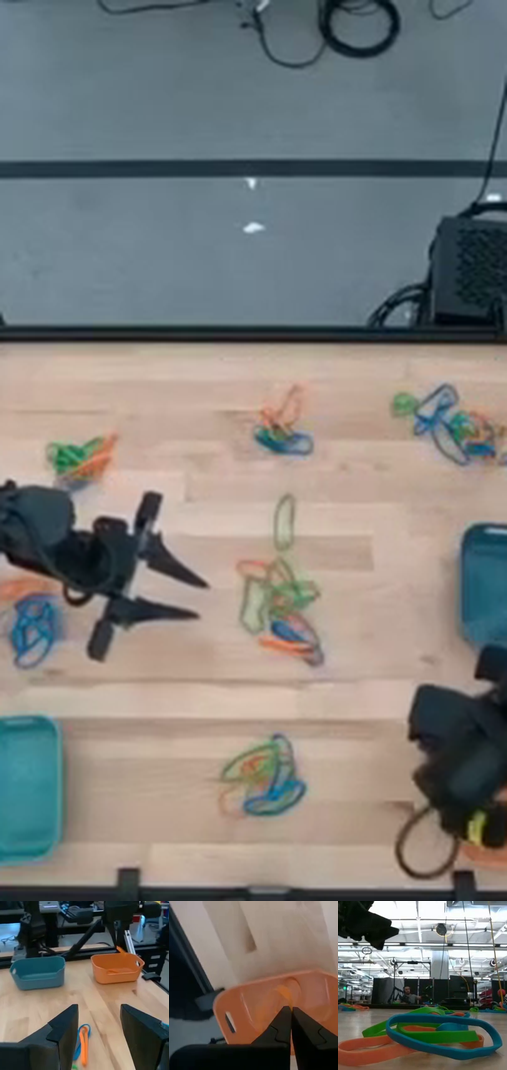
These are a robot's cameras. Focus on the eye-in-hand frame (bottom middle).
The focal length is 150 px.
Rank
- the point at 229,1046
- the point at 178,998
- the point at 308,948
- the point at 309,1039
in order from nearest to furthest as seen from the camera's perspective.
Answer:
the point at 229,1046 → the point at 309,1039 → the point at 308,948 → the point at 178,998

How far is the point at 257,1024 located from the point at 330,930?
0.174m

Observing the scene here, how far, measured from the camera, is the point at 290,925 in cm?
18.9

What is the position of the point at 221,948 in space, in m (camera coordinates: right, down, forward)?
(-0.044, -0.053, 0.225)

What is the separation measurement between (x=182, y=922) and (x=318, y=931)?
185 mm

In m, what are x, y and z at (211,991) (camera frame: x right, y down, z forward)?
(-0.064, 0.009, 0.255)

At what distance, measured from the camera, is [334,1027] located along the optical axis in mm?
185

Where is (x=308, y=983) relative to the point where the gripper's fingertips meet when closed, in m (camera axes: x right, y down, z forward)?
(0.049, -0.021, 0.098)

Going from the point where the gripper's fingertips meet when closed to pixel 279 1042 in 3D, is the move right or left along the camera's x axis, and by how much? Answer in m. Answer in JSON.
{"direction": "left", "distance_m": 0.018}

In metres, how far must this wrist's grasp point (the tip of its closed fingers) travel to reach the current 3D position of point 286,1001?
0.115

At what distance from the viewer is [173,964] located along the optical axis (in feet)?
0.842

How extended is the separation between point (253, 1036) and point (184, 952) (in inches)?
6.40

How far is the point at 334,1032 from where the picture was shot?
180mm

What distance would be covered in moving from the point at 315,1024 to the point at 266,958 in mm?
151

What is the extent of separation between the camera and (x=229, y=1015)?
0.706 feet

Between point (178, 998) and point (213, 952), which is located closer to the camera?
point (213, 952)

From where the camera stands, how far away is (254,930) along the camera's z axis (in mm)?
204

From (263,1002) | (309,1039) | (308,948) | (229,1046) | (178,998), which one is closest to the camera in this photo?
(229,1046)

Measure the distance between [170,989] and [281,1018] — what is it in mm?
246

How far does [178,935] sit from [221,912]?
0.075 m

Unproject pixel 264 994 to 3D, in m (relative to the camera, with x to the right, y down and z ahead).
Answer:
(0.016, 0.013, 0.228)

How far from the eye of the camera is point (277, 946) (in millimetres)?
202

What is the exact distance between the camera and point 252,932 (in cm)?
20.5

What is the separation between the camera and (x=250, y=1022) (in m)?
0.245

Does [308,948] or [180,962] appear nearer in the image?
[308,948]

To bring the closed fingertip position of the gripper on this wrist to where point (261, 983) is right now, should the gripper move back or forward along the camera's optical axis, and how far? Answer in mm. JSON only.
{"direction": "forward", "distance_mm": 117}

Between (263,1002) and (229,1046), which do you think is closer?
(229,1046)
